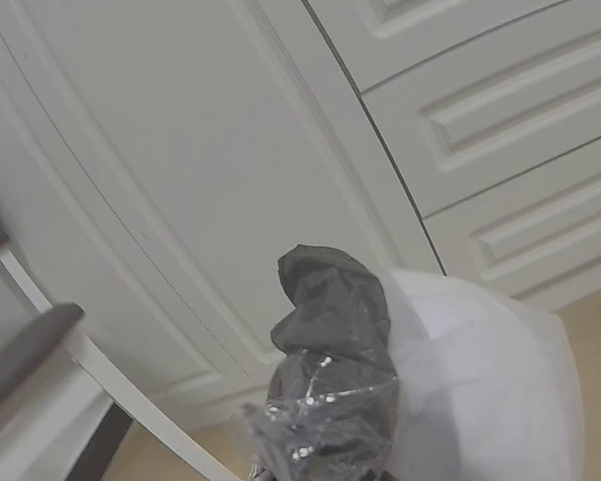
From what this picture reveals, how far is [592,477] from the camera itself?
266 mm

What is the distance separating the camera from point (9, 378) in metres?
0.26

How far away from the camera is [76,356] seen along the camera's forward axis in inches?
12.45

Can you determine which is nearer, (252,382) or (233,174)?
(233,174)

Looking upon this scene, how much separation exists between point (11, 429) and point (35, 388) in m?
0.05

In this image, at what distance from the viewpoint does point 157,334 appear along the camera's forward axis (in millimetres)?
630

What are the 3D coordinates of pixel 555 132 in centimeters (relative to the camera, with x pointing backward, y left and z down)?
(-38.1, -32.5, -14.4)

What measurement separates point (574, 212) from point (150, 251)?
648 millimetres

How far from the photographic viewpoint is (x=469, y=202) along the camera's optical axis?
17.39 inches

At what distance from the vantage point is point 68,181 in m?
0.52

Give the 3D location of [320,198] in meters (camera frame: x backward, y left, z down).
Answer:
(-0.475, -0.027, -0.056)

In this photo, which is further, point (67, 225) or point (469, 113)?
point (67, 225)

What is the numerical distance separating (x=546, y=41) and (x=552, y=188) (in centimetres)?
19.2

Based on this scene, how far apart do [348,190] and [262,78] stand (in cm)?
18.0

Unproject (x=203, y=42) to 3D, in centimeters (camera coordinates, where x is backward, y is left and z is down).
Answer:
(-40.7, 12.3, -24.8)

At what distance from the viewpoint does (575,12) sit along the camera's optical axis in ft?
1.03

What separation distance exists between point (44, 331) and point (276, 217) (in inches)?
12.55

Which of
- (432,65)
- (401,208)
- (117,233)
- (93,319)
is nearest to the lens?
(432,65)

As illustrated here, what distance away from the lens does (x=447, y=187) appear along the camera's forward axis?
439 mm

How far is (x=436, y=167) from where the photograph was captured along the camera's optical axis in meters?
0.43

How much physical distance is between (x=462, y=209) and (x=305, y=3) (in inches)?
12.81

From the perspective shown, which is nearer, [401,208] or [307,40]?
[307,40]

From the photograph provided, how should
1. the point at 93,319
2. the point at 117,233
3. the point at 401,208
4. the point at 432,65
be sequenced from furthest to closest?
the point at 93,319
the point at 117,233
the point at 401,208
the point at 432,65
